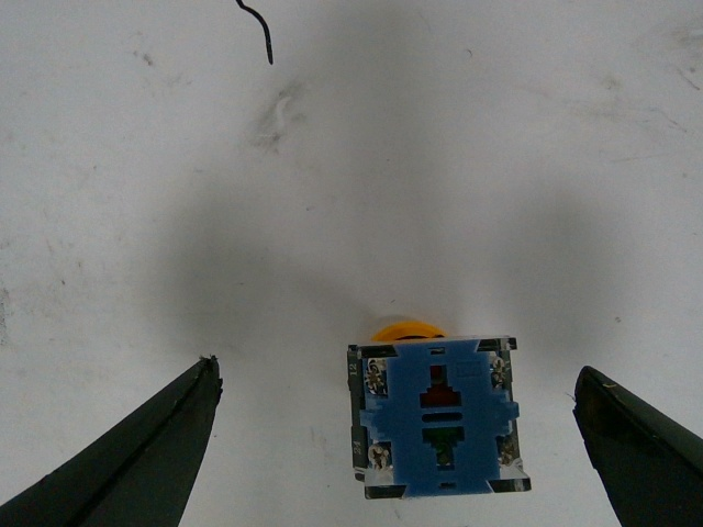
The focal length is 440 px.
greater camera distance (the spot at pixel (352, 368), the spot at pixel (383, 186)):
The spot at pixel (383, 186)
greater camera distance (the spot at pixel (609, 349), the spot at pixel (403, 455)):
The spot at pixel (609, 349)
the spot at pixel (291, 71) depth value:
17.3 centimetres
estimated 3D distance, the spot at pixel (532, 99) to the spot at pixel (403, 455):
14.5 centimetres
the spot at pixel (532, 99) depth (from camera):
16.9 centimetres
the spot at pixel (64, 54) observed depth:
17.8 centimetres
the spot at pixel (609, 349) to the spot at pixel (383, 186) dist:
10.1 centimetres
